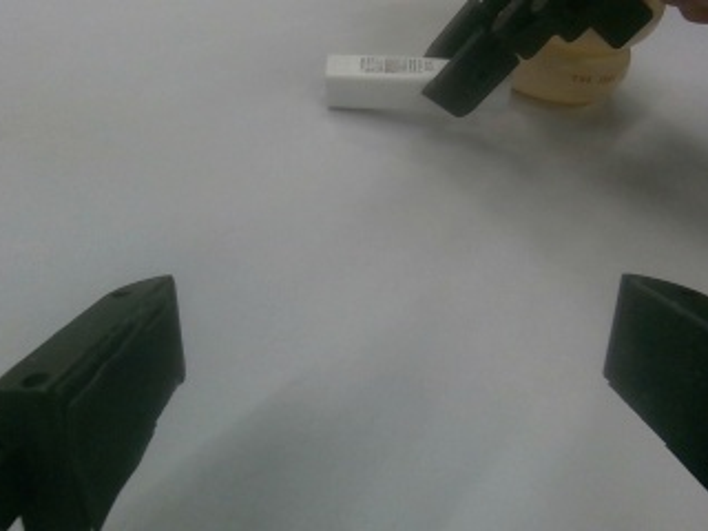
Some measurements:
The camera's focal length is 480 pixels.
<question>Give me the range from the camera to the surface at x=591, y=328. A rough figure will do.</question>
<answer>around 7 inches</answer>
<question>Distance from camera to the surface at x=459, y=244: does it exceed 10 inches? Return a boolean.</question>
<answer>false</answer>
<question>What's the distance from my viewpoint to the surface at x=567, y=136? A rough figure will do.</question>
<answer>around 11 inches</answer>
<question>Guess how far the surface at x=155, y=403 is from the lens. A rough figure will do.</question>
<answer>around 3 inches</answer>
